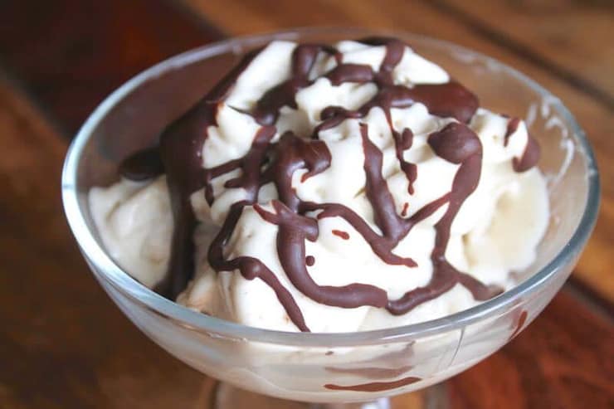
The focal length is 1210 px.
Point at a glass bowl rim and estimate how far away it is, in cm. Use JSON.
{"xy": [310, 338], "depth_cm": 21.8}
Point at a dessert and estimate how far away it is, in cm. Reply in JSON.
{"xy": [328, 194], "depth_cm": 24.2}
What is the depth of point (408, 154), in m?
0.248
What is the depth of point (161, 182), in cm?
26.6
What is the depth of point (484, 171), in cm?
25.5
